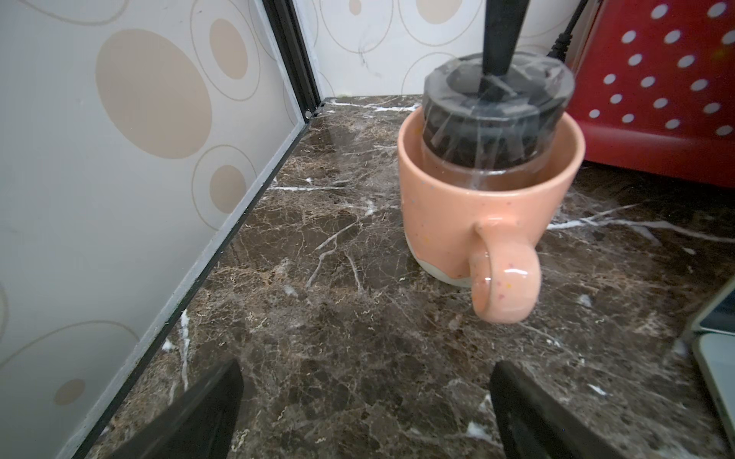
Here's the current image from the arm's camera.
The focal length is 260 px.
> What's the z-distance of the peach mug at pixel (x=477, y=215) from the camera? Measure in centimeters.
11.5
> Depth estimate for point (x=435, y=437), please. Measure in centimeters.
13.7
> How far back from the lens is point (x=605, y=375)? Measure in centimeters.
14.1
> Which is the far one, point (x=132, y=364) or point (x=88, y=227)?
point (x=132, y=364)
